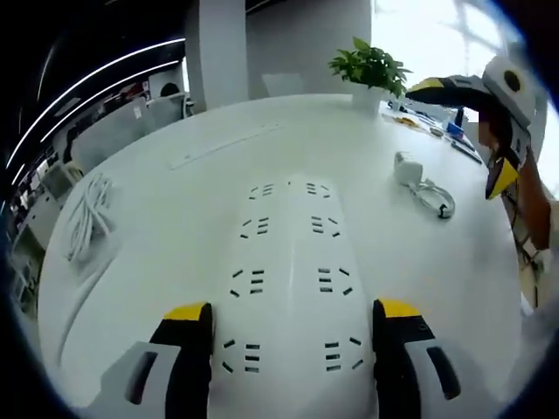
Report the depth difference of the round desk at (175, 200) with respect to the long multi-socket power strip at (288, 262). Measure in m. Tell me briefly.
by 0.10 metres
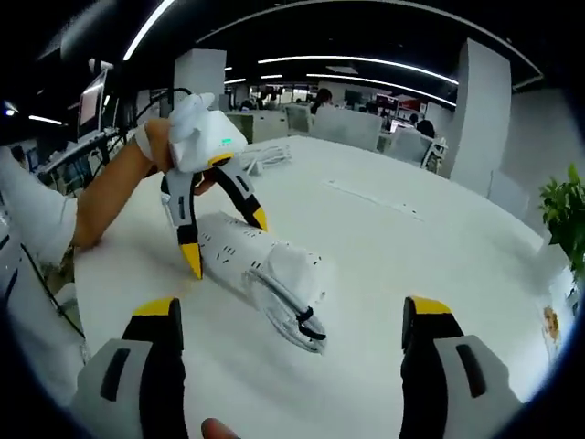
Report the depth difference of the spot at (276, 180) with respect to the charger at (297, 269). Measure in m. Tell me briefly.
by 0.34 metres
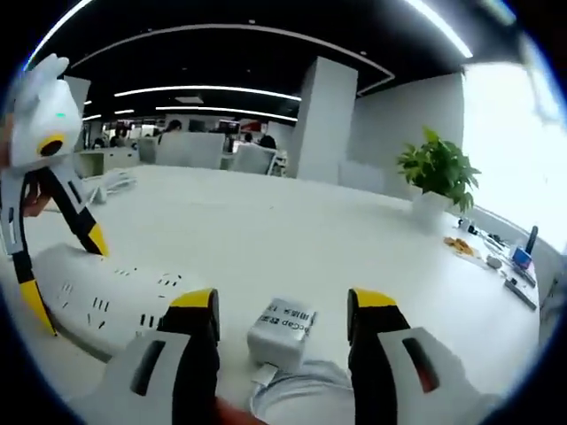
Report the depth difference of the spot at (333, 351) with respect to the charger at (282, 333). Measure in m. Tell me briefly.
by 0.03 metres
